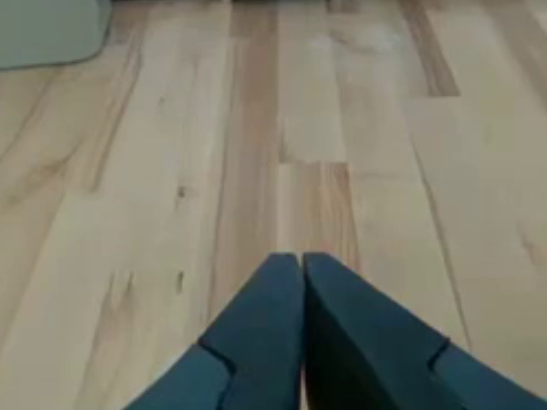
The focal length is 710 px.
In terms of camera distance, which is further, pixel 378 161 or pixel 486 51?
pixel 486 51

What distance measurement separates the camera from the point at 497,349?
0.34 meters

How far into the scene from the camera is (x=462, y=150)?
465mm

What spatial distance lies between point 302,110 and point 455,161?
0.387ft

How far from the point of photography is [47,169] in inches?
18.37

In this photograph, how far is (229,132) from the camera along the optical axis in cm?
49.3

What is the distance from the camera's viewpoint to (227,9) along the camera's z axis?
0.66m

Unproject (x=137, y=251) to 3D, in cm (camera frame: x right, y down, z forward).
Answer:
(-7.7, 2.6, 40.0)

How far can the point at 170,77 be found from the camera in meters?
0.56

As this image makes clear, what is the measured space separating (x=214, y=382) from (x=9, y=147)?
461 millimetres

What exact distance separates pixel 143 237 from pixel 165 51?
9.62 inches

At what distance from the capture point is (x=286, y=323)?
0.08 meters

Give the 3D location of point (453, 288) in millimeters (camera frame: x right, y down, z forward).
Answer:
(91, 42, 368)

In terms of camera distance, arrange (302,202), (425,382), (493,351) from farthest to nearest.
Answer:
(302,202)
(493,351)
(425,382)

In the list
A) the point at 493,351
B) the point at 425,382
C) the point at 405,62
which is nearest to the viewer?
the point at 425,382

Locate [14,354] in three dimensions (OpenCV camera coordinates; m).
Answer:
(-0.126, 0.072, 0.343)

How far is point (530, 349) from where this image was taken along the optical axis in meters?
0.34

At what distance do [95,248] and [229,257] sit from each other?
7.8 cm

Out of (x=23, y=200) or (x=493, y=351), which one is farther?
(x=23, y=200)

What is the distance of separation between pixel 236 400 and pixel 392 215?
0.36m

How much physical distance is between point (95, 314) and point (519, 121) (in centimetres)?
31.0

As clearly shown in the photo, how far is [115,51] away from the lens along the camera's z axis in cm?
60.4

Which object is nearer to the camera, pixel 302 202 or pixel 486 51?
pixel 302 202
